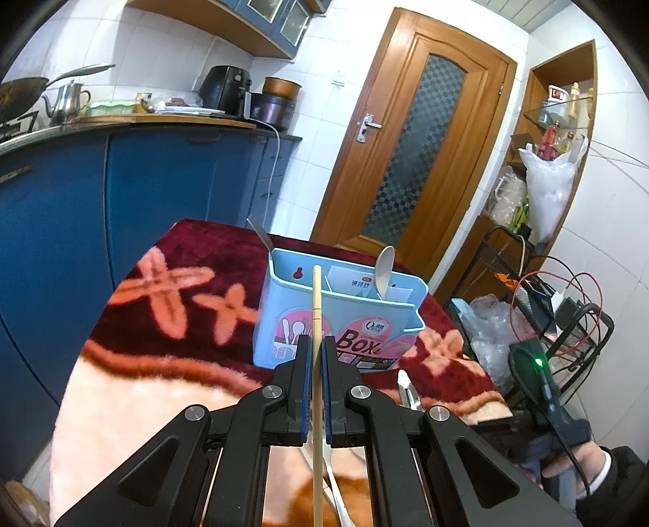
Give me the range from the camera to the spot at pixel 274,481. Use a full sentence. The spot at pixel 274,481 has a depth from the camera of 15.4 cm.
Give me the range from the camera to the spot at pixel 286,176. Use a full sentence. The spot at pixel 286,176 has a depth from the camera of 154.7 cm.
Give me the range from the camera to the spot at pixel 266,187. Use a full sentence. The spot at pixel 266,187 has a depth from the camera of 135.4 cm.
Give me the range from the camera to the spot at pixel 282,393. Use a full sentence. The spot at pixel 282,393 has a depth from the camera of 7.8 cm.
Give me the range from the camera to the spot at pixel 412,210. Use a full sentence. The spot at pixel 412,210 has a depth from the camera of 141.3 cm.
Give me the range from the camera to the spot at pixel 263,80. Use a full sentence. The spot at pixel 263,80 has a depth from the camera of 125.9 cm.
